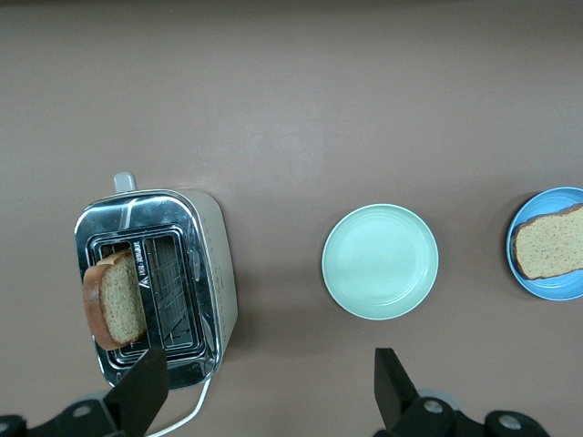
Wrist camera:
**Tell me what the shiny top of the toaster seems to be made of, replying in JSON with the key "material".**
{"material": "metal"}

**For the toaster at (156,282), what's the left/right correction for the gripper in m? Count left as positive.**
0.159

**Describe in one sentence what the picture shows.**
A toaster with a slice of bread in it sits on a plain surface beside an empty pale green plate and a blue plate holding another slice of bread, with dark gripper fingers at the bottom edge.

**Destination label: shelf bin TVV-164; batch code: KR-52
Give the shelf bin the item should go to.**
TVV-164

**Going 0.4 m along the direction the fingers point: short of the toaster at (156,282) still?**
no

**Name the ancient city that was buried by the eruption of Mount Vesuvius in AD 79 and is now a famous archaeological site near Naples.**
Pompeii

